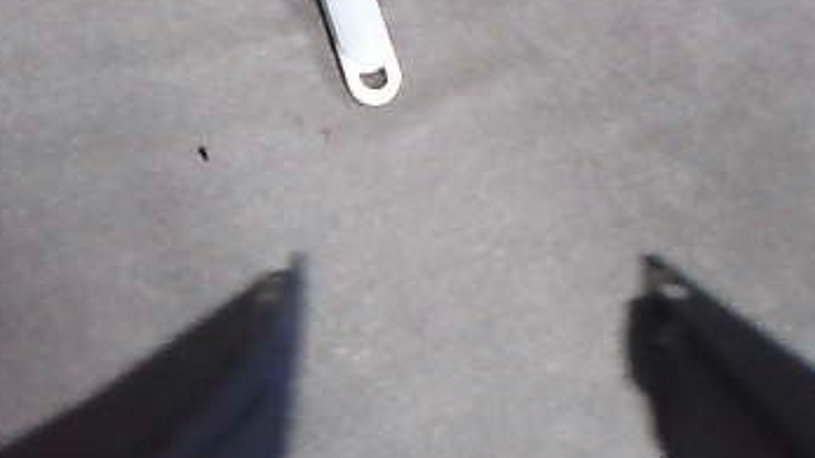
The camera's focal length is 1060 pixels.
- Should the end effector go left or right so it's aligned with the grey brush handle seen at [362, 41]?
A: left
B: right
- A
- Measured only along the gripper's pointing direction, how far away from the fingertips is the grey brush handle?
A: 46.2 centimeters
B: 25.3 centimeters
- B
